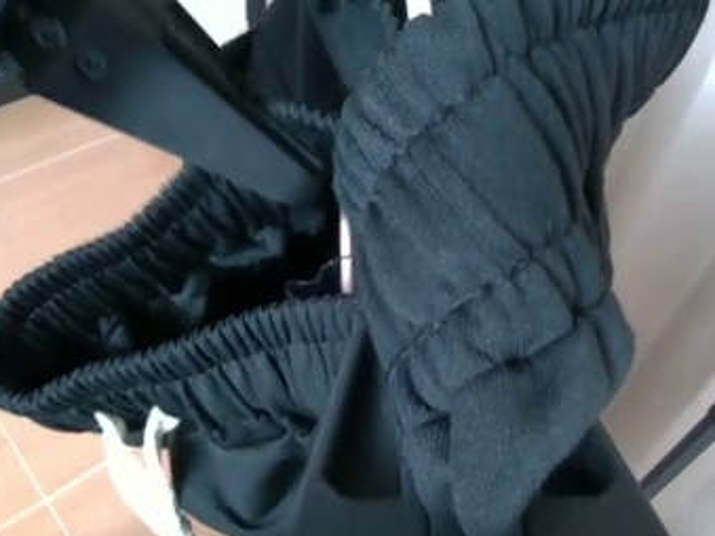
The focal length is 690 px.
Along the camera's viewing axis, the surface at (26, 134) is 178 centimeters out.
The range from the camera to the surface at (652, 361) is 102 centimeters.
The Euclidean distance from the surface at (703, 226) to the surface at (26, 134) measures 160 centimeters.
Between the surface at (9, 222) and the surface at (701, 321), the nearer to the camera turns out to be the surface at (701, 321).
Depth-wise, of the surface at (703, 226) and the surface at (43, 228), the nearer is the surface at (703, 226).
The surface at (74, 214) lies at roughly 162 centimeters from the camera.
A straight line from the surface at (652, 361) to the surface at (74, 214) would be 129 centimeters long.
The surface at (701, 321) and the surface at (9, 222) are 144 centimeters apart.
